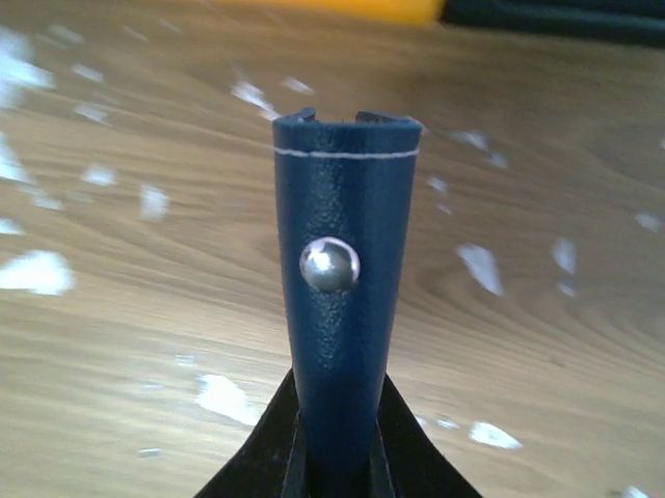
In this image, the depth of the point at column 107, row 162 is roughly 16.6 cm.
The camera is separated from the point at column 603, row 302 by 16.5 cm.
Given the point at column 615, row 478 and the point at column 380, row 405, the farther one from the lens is the point at column 615, row 478.
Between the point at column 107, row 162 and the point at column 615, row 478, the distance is 24.7 cm.
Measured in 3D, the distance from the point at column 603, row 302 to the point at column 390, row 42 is 13.7 cm.
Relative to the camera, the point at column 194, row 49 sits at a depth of 16.4 cm.
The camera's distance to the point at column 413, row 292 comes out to 16.6 cm.
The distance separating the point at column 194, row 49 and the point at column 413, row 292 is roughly 13.3 cm.
